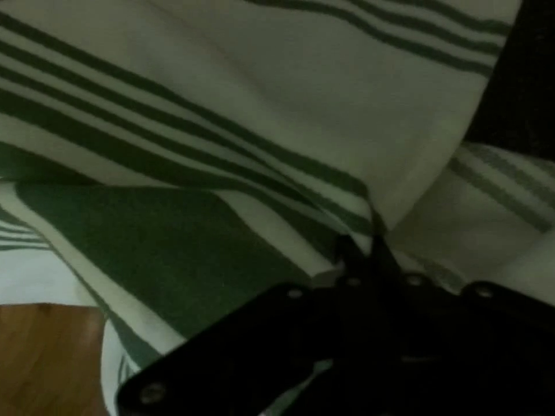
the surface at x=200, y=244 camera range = 175 mm
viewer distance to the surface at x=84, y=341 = 387 mm
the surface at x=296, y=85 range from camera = 192 mm
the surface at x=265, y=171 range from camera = 187 mm
